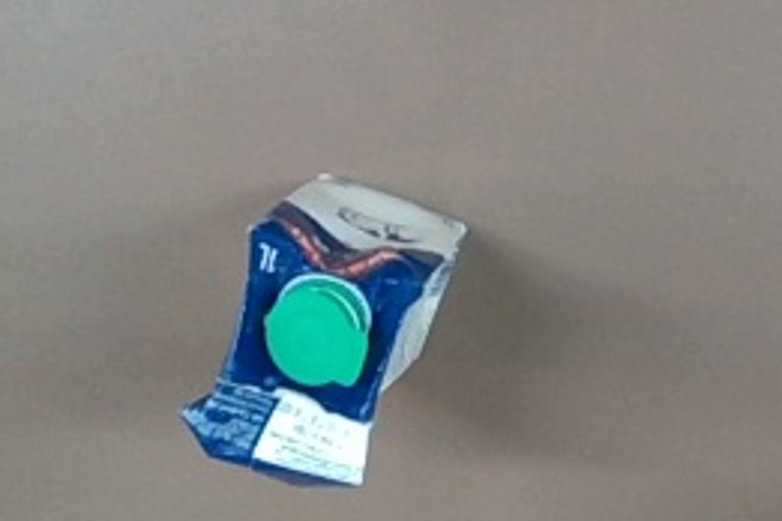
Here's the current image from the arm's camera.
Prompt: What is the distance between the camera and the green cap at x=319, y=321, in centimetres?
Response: 36.2 cm.

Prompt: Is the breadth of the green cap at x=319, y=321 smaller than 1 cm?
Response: No.

